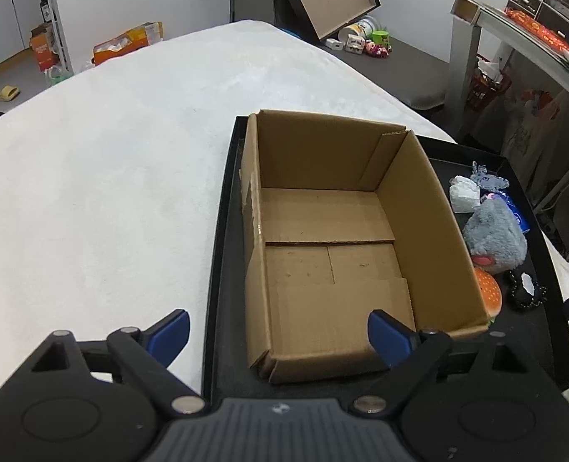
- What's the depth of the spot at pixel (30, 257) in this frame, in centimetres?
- ~25.8 cm
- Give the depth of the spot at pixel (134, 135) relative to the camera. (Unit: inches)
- ~14.9 in
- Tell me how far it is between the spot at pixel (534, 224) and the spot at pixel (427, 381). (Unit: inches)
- ~16.2 in
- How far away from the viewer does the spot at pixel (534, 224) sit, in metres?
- ~0.331 m
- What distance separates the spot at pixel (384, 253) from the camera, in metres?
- ~0.299 m
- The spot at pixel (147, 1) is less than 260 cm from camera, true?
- yes
